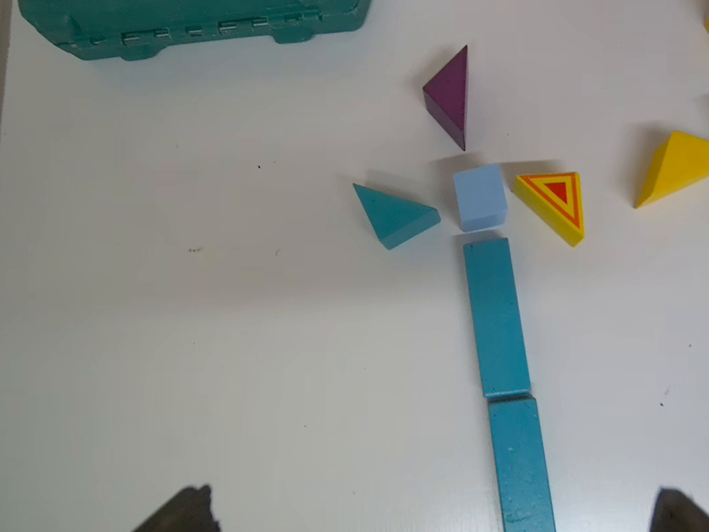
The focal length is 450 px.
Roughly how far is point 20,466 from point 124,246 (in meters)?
0.156

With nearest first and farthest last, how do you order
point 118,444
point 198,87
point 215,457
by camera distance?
point 215,457
point 118,444
point 198,87

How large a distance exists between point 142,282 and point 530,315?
27.3 centimetres

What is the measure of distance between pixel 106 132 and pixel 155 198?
0.070 meters

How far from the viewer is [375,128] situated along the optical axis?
1.050ft

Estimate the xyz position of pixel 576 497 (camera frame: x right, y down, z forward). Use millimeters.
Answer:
(133, 129, 248)

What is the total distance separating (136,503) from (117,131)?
9.92 inches

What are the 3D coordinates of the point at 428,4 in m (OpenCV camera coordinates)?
(0.057, -0.182, 0.324)

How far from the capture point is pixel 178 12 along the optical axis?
327 mm

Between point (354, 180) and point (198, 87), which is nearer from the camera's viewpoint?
point (354, 180)

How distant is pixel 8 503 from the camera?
353mm

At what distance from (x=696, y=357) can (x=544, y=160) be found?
14.9 cm

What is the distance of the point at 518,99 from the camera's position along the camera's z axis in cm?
29.5

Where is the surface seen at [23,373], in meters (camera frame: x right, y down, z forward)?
(-0.230, 0.071, 0.367)

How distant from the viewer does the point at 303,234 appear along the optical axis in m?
0.323

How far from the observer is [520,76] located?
29.6 cm

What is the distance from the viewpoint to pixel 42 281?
375mm

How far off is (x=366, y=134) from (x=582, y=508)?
266mm

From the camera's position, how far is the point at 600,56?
0.929ft

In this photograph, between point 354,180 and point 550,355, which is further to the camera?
point 354,180

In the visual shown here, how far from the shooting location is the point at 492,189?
0.855ft

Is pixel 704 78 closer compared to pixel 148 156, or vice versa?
pixel 704 78

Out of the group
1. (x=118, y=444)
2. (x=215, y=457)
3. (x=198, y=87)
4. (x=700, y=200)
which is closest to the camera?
(x=700, y=200)
